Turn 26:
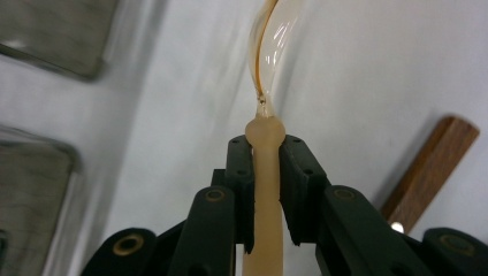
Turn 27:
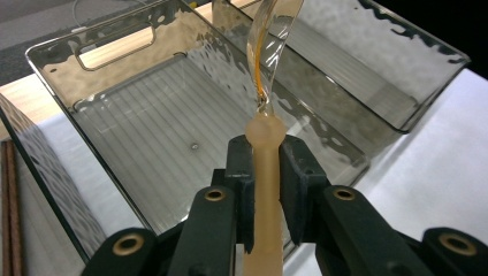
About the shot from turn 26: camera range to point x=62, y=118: 0.136 m
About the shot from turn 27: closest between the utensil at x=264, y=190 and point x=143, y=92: the utensil at x=264, y=190
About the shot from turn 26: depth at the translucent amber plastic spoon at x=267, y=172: 0.093 m
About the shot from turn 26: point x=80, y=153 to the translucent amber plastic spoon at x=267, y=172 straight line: 0.107 m
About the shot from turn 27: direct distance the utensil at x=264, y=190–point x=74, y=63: 0.251 m
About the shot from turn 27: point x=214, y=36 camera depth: 0.256 m
